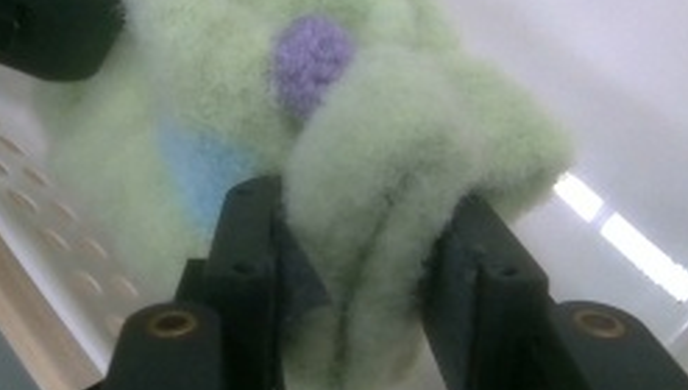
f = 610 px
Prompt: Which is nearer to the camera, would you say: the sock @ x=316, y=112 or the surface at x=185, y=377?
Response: surface at x=185, y=377

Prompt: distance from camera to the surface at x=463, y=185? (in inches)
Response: 3.6

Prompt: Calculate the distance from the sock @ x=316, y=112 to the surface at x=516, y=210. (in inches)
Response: 1.4

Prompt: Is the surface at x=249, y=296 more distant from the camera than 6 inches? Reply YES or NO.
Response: NO

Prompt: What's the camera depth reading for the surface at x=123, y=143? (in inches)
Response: 4.2

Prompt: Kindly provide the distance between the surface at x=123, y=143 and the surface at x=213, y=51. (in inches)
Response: 1.1

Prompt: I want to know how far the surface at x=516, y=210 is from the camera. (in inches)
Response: 3.9

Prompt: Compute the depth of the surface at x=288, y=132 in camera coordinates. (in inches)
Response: 3.7

